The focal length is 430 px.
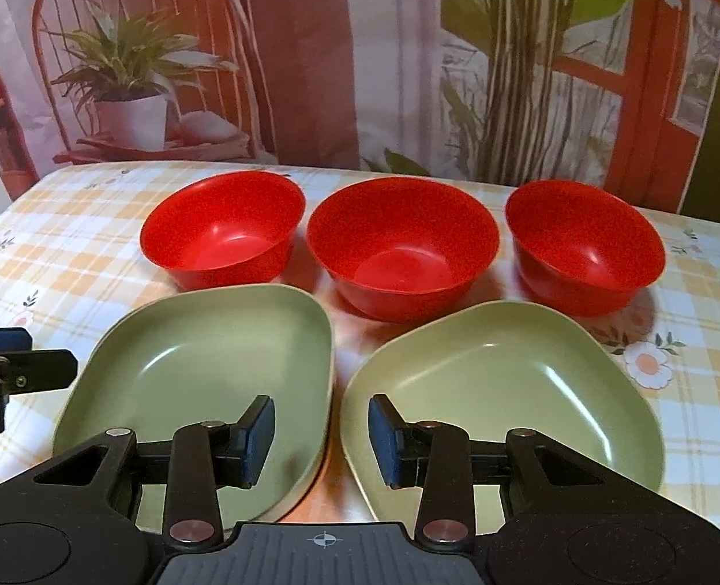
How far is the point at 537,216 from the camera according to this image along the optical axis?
0.966 feet

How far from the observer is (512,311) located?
231mm

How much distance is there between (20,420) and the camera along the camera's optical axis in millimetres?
221

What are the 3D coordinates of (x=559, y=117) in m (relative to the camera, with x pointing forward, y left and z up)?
(0.379, -0.205, 0.177)

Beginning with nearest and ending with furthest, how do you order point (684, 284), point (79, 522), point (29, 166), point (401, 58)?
point (79, 522)
point (684, 284)
point (401, 58)
point (29, 166)

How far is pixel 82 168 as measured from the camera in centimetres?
48.5

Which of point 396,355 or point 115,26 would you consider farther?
point 115,26

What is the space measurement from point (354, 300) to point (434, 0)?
0.308 meters

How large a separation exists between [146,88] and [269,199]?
1.121 ft

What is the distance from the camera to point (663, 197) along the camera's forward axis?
1.272ft

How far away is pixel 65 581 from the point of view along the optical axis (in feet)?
0.117

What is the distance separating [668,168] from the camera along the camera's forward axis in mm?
365

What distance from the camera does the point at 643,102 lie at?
0.334 meters

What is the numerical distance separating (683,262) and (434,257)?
23.4 centimetres

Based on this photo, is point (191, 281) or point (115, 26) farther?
point (115, 26)

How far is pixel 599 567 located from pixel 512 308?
0.196 m

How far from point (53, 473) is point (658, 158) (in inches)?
20.37

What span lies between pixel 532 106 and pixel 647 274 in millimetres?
232

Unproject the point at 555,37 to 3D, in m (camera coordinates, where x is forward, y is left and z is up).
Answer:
(0.325, -0.190, 0.241)

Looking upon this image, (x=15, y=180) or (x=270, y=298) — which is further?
(x=15, y=180)

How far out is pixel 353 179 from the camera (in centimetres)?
40.0

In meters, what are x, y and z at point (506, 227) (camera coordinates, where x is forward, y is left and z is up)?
(0.331, -0.118, 0.053)

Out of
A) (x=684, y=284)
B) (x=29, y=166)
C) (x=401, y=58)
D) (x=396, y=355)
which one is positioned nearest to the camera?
(x=396, y=355)
